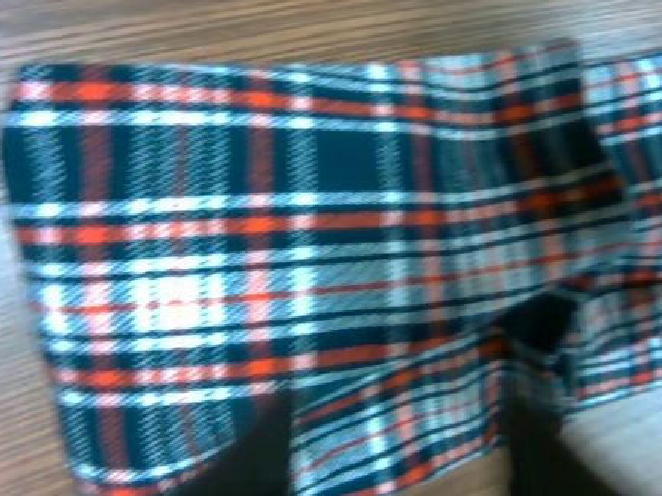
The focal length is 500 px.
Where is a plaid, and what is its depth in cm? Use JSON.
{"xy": [297, 224], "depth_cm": 17.9}
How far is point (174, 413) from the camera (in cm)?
17.5
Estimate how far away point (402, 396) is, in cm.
20.9
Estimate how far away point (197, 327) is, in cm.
17.2
